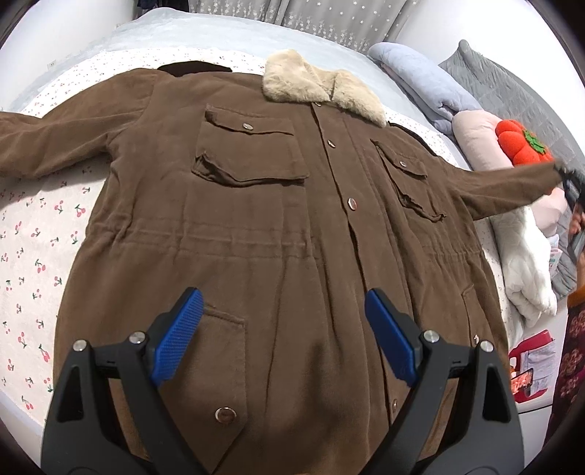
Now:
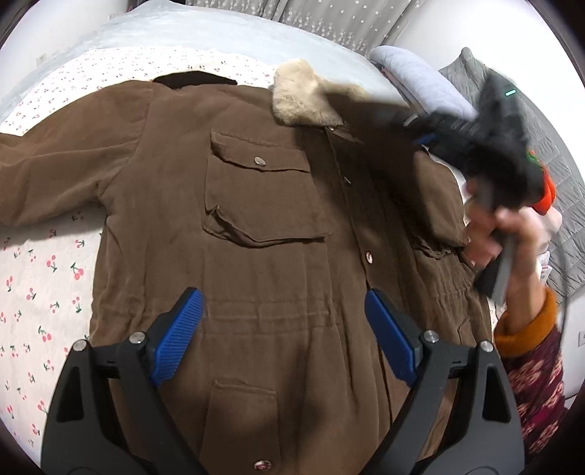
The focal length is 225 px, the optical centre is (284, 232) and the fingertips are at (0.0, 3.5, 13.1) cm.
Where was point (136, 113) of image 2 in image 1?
[142, 92]
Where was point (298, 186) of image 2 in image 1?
[282, 143]
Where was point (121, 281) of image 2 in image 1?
[114, 205]
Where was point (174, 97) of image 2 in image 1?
[175, 81]
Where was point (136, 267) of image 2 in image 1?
[128, 193]
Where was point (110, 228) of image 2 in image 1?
[113, 167]
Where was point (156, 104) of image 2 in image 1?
[159, 85]
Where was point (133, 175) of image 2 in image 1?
[136, 132]
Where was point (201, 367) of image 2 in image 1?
[169, 282]
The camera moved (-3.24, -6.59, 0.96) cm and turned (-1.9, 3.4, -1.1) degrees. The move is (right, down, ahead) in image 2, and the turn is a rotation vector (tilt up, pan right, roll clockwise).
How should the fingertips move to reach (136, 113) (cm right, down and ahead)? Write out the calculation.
Same point in image 1: (142, 92)
Lens distortion: too large to triangulate
Depth by eye ≈ 19.0 cm
Right of the camera ≈ -17.1 cm
Down from the camera ≈ -13.8 cm
From the fingertips = (right, down, depth) - fingertips = (-17.1, -13.8, 19.0) - (0.0, 3.5, 13.1) = (-17.1, -17.3, 5.9) cm
Is that point where the fingertips would close? no
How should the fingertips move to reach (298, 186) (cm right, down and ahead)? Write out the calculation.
Same point in image 1: (282, 143)
Lens distortion: too large to triangulate
Depth by eye ≈ 24.3 cm
Right of the camera ≈ 1.6 cm
Down from the camera ≈ -5.1 cm
From the fingertips = (right, down, depth) - fingertips = (1.6, -5.1, 24.3) - (0.0, 3.5, 13.1) = (1.6, -8.6, 11.2) cm
Is that point where the fingertips would close? no
